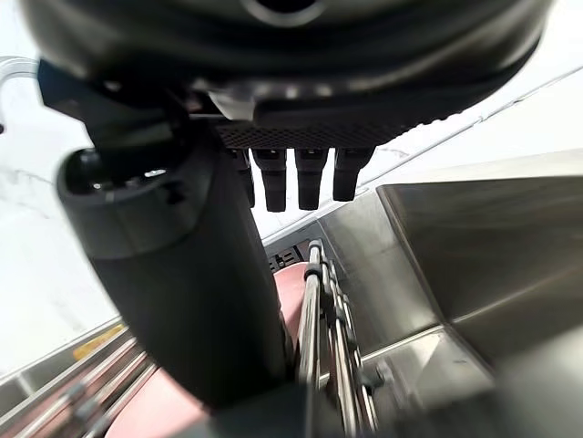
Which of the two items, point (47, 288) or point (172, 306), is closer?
point (172, 306)

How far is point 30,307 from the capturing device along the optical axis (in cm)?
58.1

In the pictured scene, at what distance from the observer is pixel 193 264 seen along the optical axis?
0.054m

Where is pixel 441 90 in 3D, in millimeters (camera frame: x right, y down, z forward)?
(29, -27, 55)

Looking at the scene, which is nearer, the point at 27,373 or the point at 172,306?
the point at 172,306

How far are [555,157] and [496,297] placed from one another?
141mm

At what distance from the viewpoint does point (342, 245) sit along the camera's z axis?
1.233 ft

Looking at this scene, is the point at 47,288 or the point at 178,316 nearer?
the point at 178,316

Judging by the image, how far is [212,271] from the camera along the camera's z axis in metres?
0.056

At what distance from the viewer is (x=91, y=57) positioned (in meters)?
0.045

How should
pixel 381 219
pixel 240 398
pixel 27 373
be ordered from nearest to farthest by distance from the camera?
1. pixel 240 398
2. pixel 381 219
3. pixel 27 373

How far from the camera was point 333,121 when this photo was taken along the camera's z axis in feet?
0.211

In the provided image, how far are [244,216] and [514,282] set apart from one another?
27.6 cm

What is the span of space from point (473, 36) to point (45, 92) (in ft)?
0.249

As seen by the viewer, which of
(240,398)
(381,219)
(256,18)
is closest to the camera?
(256,18)

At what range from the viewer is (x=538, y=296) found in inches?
8.97

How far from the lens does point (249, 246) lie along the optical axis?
0.063m

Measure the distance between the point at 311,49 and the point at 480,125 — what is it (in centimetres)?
51.6

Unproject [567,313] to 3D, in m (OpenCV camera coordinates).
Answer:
(0.216, 0.071, 0.213)

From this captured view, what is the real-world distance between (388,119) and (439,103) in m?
0.010

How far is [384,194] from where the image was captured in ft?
1.151

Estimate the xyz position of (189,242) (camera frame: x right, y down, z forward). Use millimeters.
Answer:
(-20, 4, 52)

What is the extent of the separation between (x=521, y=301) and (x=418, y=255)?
0.124 metres
